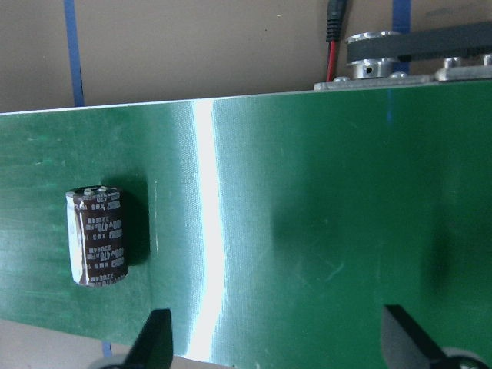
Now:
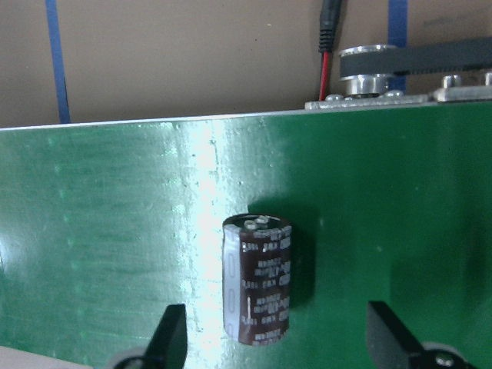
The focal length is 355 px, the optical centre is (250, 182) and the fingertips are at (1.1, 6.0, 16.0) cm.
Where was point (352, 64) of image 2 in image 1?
[359, 49]
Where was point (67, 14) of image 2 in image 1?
[83, 7]
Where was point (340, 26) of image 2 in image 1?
[347, 17]
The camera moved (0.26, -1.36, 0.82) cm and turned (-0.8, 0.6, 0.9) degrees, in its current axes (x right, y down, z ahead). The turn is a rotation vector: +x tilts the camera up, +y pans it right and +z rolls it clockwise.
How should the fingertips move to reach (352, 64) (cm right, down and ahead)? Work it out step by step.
Match in image 1: (359, 49)
Lens distortion: small
Corrected for the turn = (359, 49) rotated by (0.8, -0.6, -0.9) degrees = (353, 42)
Shift in y = 42 - 64 = -22 px
Pixels from centre = 42 - 182 = -140 px
Depth = (focal length * move down - pixels from centre * move ahead) / shift = (355 * (-1.36) - (-140) * 0.82) / (-22) = (-482.8 - (-114.8)) / (-22) = -368 / (-22) = 16.7 cm
Right of the camera = (x - centre x) * depth / focal length = (352 - 250) * 16.7 / 355 = 4.8 cm
Down from the camera = (y - centre y) * depth / focal length = (64 - 182) * 16.7 / 355 = -5.6 cm
From the fingertips = (right, down, depth) - fingertips = (4.8, -5.6, 16.7) - (1.1, 6.0, 16.0) = (3.7, -11.6, 0.7) cm
If I closed now, would that point be between the fingertips? no
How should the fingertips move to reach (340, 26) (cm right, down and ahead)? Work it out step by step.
Match in image 1: (347, 17)
Lens distortion: small
Corrected for the turn = (347, 17) rotated by (0.8, -0.6, -0.9) degrees = (341, 10)
Shift in y = 10 - 26 = -16 px
Pixels from centre = 10 - 182 = -172 px
Depth = (focal length * move down - pixels from centre * move ahead) / shift = (355 * (-1.36) - (-172) * 0.82) / (-16) = (-482.8 - (-141.04)) / (-16) = -341.76 / (-16) = 21.4 cm
Right of the camera = (x - centre x) * depth / focal length = (340 - 250) * 21.4 / 355 = 5.4 cm
Down from the camera = (y - centre y) * depth / focal length = (26 - 182) * 21.4 / 355 = -9.4 cm
From the fingertips = (right, down, depth) - fingertips = (5.4, -9.4, 21.4) - (1.1, 6.0, 16.0) = (4.3, -15.4, 5.4) cm
If I closed now, would that point be between the fingertips? no
